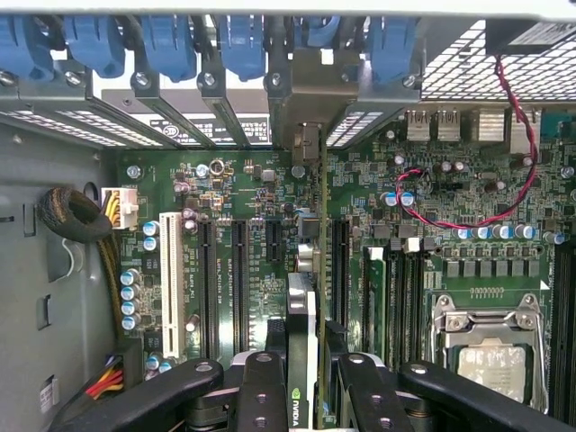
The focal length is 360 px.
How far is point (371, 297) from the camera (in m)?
0.221
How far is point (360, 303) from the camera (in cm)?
22.2
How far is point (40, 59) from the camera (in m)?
0.097
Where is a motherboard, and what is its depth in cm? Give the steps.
Pixel: (461, 299)
Edges: (121, 261), (556, 261)
Apparent size = 556 − 121 = 435 px
Actual size ≈ 27.4 cm
Distance = focal length × actual size / apparent size = 360 × 27.4 / 435 = 22.7 cm
